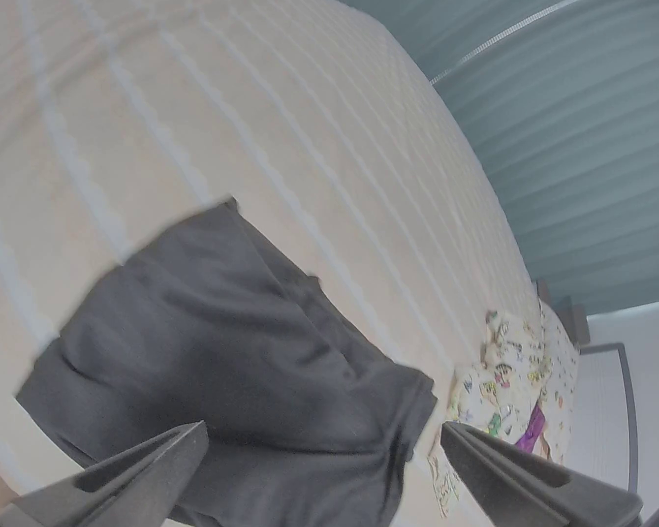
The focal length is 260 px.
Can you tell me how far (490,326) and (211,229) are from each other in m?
0.555

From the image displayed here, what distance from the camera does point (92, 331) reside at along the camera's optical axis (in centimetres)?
10.3

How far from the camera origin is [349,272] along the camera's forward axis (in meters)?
0.272

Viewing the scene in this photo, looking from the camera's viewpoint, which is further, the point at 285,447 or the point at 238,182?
the point at 238,182

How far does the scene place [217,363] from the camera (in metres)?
0.149

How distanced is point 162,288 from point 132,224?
61 millimetres

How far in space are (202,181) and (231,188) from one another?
0.026 metres

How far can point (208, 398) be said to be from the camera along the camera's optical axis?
0.452 feet

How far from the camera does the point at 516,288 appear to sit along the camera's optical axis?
803mm

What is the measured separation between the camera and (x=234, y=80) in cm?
25.7

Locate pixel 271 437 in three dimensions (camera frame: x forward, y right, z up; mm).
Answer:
(152, -41, -122)

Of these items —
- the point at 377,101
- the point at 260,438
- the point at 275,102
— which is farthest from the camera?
the point at 377,101

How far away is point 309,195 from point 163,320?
189 millimetres

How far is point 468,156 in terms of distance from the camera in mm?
881

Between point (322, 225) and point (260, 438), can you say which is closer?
point (260, 438)

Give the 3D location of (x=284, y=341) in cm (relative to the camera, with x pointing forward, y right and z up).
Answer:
(17.1, -3.2, -5.4)

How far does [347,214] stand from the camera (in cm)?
30.0

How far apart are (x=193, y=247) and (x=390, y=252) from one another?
24.1 cm

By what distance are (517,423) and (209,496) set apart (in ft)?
1.681

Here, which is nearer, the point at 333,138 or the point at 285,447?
the point at 285,447

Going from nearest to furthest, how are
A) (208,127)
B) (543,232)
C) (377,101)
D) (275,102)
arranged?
(208,127)
(275,102)
(377,101)
(543,232)

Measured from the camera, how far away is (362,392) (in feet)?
0.672

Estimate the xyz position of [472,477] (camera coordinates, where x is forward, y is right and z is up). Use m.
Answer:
(0.058, 0.048, -0.067)
